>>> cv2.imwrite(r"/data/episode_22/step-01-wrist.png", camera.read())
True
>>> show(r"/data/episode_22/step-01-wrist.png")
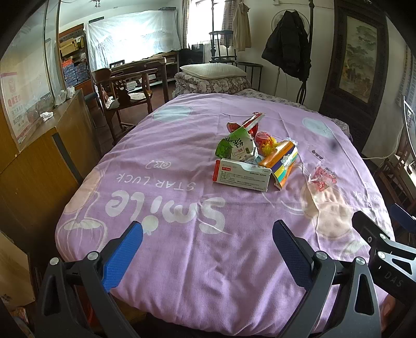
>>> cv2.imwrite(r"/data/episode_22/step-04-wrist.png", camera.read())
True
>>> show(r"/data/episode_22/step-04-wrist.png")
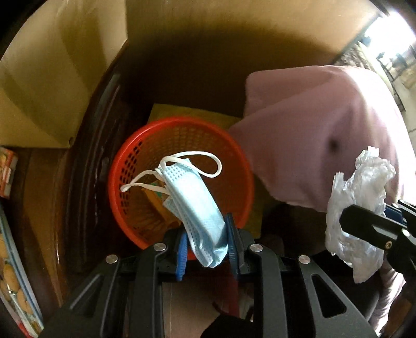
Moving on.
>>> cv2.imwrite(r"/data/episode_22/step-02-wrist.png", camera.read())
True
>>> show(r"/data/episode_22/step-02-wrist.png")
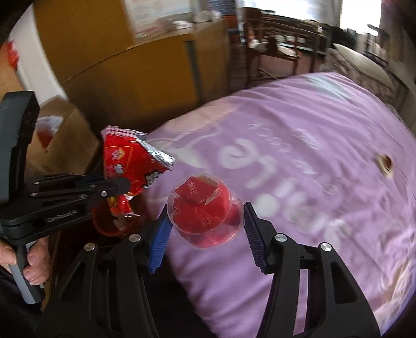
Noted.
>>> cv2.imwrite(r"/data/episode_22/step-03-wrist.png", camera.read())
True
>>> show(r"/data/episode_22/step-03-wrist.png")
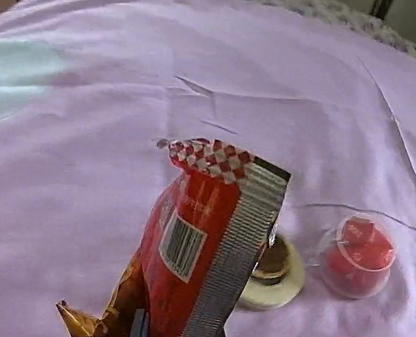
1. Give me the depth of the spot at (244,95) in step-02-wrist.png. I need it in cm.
Looking through the camera, the spot at (244,95) in step-02-wrist.png is about 35.3 cm away.
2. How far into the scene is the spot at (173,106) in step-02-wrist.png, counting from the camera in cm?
The depth of the spot at (173,106) in step-02-wrist.png is 43.0 cm.
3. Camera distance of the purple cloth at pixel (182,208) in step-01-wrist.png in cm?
By my estimate, the purple cloth at pixel (182,208) in step-01-wrist.png is 28.5 cm from the camera.
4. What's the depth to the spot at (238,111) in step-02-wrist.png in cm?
The spot at (238,111) in step-02-wrist.png lies at roughly 31.8 cm from the camera.
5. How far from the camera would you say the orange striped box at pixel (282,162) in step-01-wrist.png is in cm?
The distance between the lens and the orange striped box at pixel (282,162) in step-01-wrist.png is 30.9 cm.
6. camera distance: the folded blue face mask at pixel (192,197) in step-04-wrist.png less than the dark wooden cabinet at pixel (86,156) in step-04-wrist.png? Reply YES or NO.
YES
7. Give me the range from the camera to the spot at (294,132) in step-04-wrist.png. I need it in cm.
The estimated depth of the spot at (294,132) in step-04-wrist.png from the camera is 17.7 cm.
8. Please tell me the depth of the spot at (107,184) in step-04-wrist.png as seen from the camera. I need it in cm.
The camera is separated from the spot at (107,184) in step-04-wrist.png by 24.1 cm.
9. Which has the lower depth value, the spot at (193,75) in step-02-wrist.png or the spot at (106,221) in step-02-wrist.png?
For the spot at (193,75) in step-02-wrist.png versus the spot at (106,221) in step-02-wrist.png, closer to the camera is the spot at (193,75) in step-02-wrist.png.
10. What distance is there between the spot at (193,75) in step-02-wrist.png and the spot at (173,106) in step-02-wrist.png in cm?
Between the spot at (193,75) in step-02-wrist.png and the spot at (173,106) in step-02-wrist.png, the distance is 11.6 cm.
